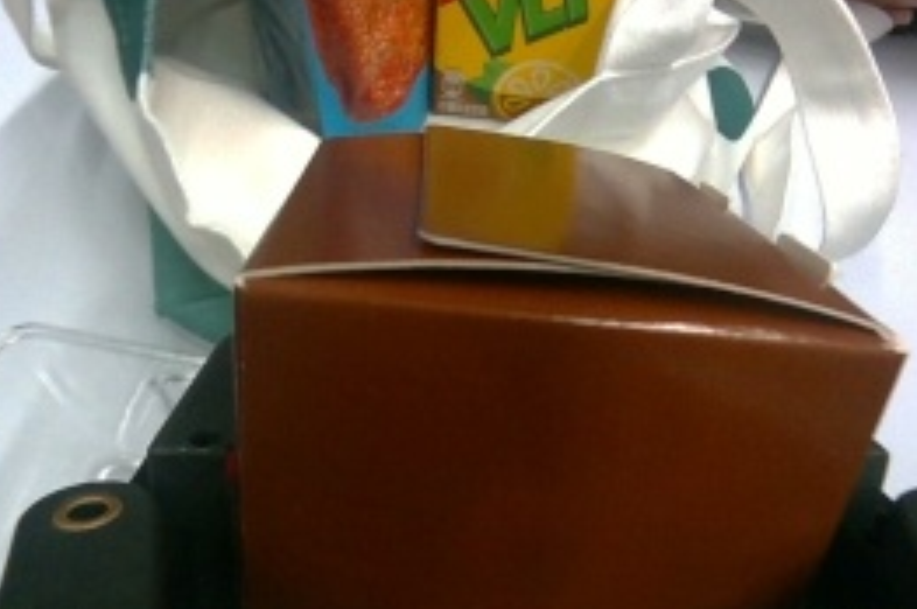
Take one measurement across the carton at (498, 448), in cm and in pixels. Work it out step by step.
Real span ≈ 5.7 cm
Opposite edges: (243, 448), (866, 448)
Span in the image = 866 − 243 = 623 px
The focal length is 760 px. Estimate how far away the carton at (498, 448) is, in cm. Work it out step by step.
Depth = focal length × real span ÷ span in the image = 760 × 5.7 ÷ 623 = 7.0 cm
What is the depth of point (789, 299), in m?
0.068
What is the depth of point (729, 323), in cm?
6.4
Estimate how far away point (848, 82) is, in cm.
22.7
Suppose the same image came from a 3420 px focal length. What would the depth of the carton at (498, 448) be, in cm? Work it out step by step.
Depth = focal length × real span ÷ span in the image = 3420 × 5.7 ÷ 623 = 31.3 cm
